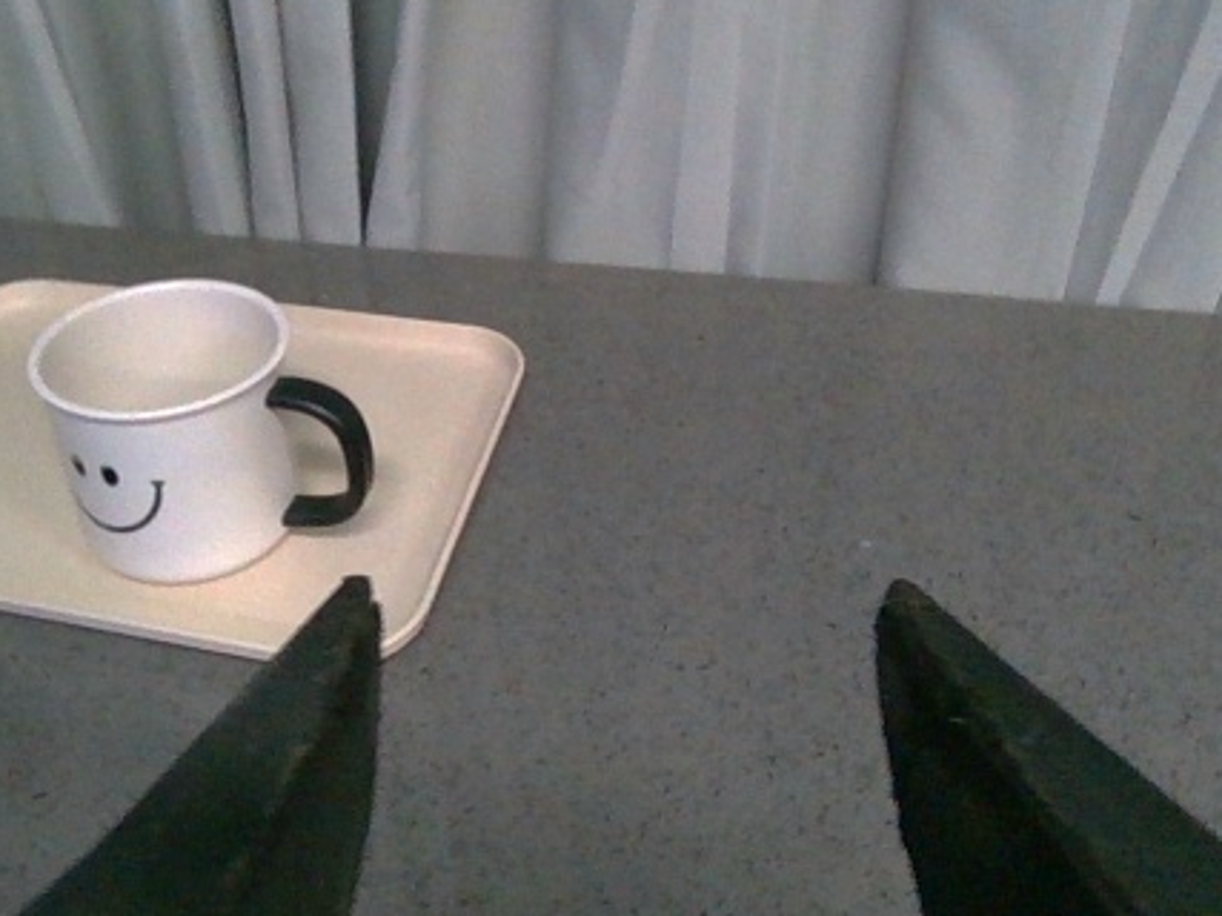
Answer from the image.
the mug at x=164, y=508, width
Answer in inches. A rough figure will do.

About 4 inches across.

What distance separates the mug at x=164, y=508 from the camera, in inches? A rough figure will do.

Estimated at 16 inches.

